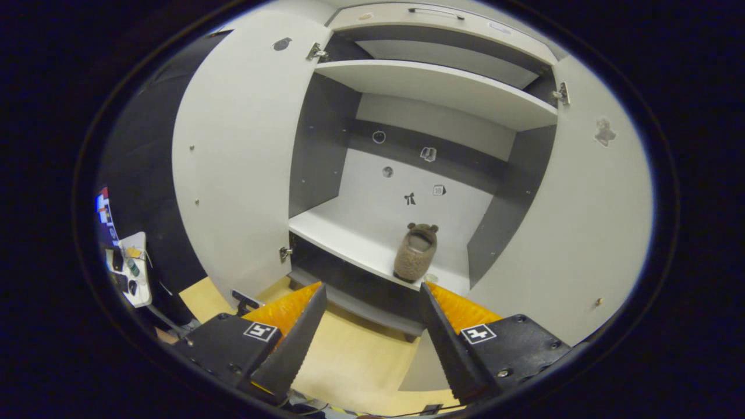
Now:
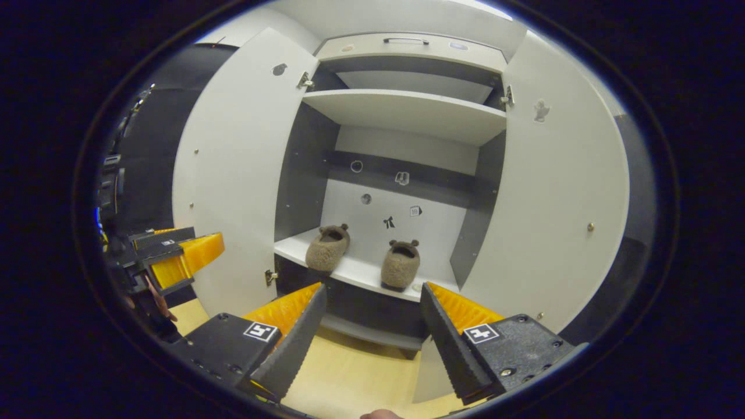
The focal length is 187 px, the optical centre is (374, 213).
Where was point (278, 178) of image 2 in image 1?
[291, 155]
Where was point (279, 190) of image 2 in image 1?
[292, 167]
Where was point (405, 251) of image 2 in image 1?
[423, 237]
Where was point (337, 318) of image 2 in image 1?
[345, 294]
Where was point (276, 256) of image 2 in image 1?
[291, 233]
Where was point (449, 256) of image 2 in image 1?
[467, 242]
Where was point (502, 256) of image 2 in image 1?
[516, 271]
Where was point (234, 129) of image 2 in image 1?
[233, 113]
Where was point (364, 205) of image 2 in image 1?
[385, 178]
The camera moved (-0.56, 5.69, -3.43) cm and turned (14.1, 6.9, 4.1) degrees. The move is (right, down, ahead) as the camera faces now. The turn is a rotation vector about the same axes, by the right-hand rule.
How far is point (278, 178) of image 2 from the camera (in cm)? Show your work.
Match in image 1: (291, 155)
Lens distortion: too large to triangulate
Depth by eye: about 40.6 cm
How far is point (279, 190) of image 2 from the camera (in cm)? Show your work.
Match in image 1: (292, 167)
Lens distortion: too large to triangulate
Depth by eye: about 42.4 cm
